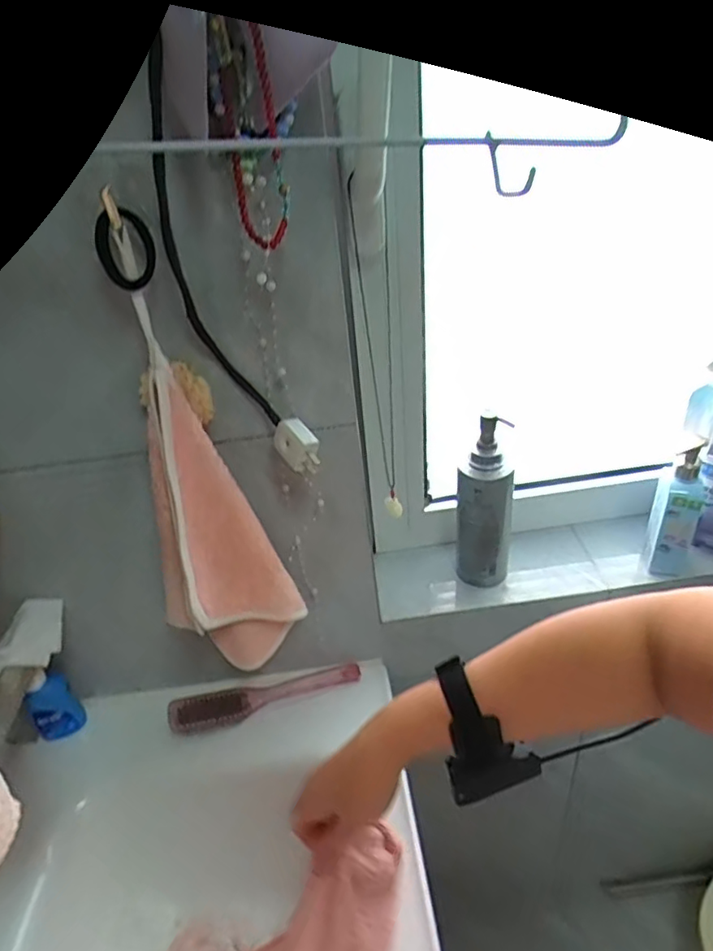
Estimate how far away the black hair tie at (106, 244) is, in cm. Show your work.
Edge pixels: (125, 207), (125, 290)
True size ≈ 6.3 cm
Apparent size = 290 - 207 = 83 px
Focal length ≈ 590 px
Depth = focal length * true size / apparent size = 590 * 6.3 / 83 = 44.8 cm
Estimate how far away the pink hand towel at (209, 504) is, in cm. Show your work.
Edge pixels: (132, 294), (304, 619)
True size ≈ 35.7 cm
Apparent size = sqrt((304 - 132)^2 + (619 - 294)^2) = 368 px
Depth = focal length * true size / apparent size = 590 * 35.7 / 368 = 57.2 cm
